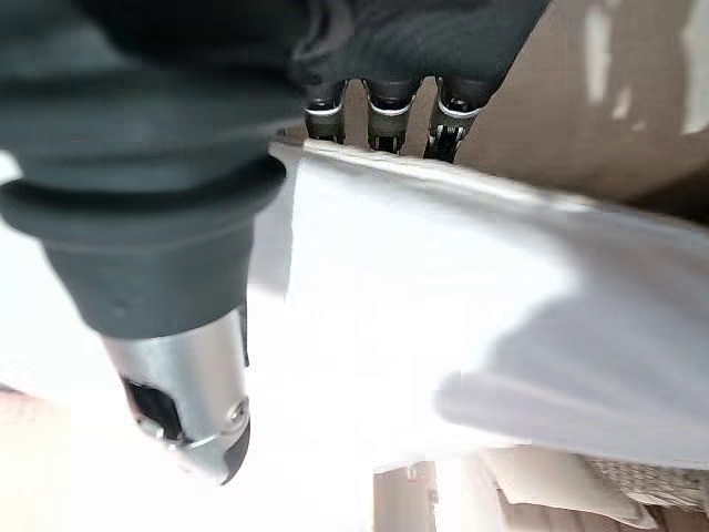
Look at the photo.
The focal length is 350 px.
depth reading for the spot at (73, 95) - 88 mm
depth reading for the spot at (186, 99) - 94 mm
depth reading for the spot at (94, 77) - 86 mm
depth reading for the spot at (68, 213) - 106 mm
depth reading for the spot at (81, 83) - 86 mm
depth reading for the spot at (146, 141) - 96 mm
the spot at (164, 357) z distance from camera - 147 mm
